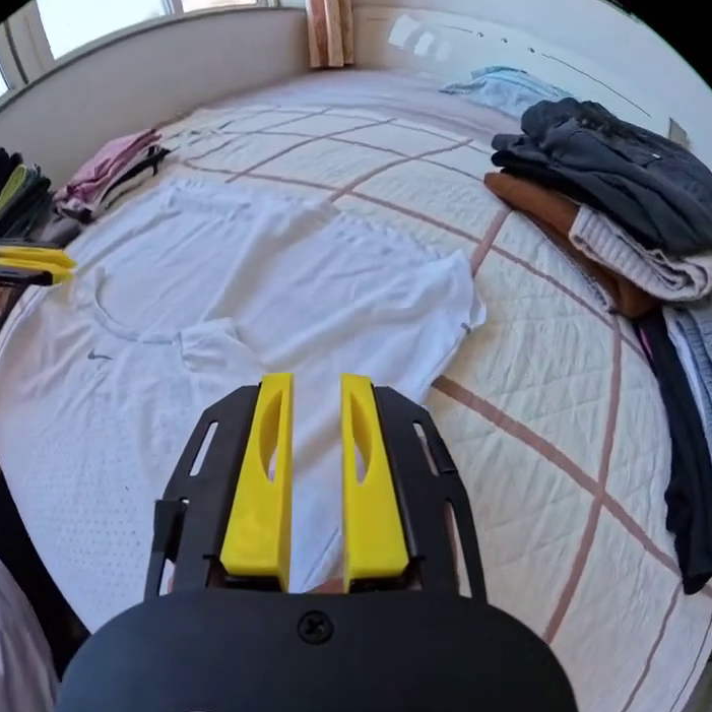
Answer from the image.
### How much is the distance from pixel x=509, y=476 to pixel x=69, y=460 in inches? Digits only.
13.8

### At what distance from the camera does pixel x=309, y=304 appear in inches? Digits only.
9.2

### Camera distance of pixel x=69, y=460 in inches? Digits only.
6.0

### How far is pixel x=425, y=186 from pixel x=206, y=239 in inches? Digits only.
11.3

### What's nearer the camera in this picture, pixel x=206, y=239 or pixel x=147, y=479?
pixel x=147, y=479

